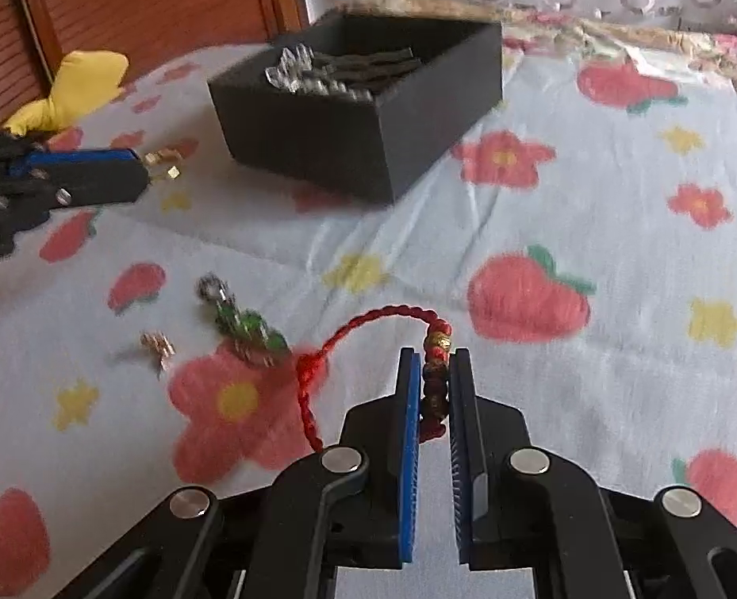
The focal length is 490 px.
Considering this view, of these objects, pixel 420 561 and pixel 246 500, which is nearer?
pixel 246 500

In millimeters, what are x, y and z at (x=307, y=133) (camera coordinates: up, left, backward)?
(80, 31, -228)

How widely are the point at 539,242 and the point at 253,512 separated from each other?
165 mm

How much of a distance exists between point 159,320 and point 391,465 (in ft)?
0.526

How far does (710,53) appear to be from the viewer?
855mm

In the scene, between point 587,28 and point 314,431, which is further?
point 587,28

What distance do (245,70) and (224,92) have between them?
0.104 feet

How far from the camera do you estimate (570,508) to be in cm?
6.7

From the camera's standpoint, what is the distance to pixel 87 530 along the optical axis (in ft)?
0.471

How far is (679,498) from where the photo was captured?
0.064 meters

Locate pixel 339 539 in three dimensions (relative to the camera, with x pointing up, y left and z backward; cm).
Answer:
(-3.8, 0.6, -7.1)

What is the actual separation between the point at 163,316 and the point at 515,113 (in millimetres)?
231

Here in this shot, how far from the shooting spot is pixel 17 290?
24.8cm

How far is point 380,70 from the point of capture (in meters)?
0.274

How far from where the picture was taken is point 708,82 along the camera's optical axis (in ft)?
2.579

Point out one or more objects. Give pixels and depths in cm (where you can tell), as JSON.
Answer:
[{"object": "red braided cord bracelet", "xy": [349, 343]}, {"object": "small gold trinket", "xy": [159, 347], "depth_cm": 19.2}]

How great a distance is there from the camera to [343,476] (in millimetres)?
79

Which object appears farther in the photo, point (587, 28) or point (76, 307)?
point (587, 28)
